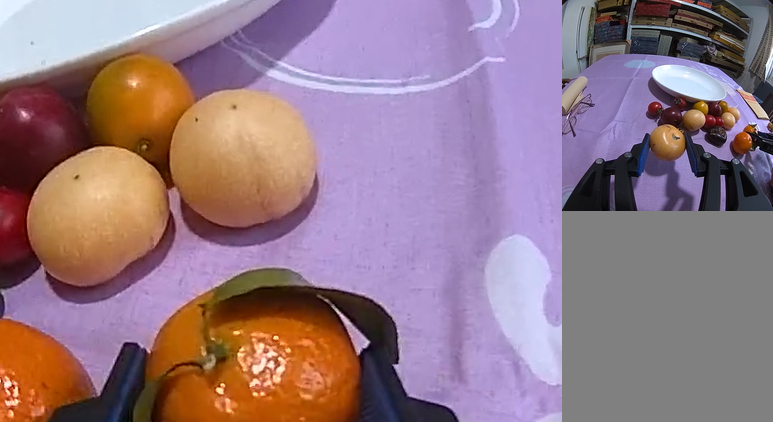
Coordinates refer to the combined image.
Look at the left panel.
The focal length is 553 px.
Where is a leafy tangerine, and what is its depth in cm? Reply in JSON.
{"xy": [257, 395], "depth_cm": 9.7}
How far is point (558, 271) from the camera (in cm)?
13.9
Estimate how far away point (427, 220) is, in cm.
15.9
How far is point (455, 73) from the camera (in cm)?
20.2
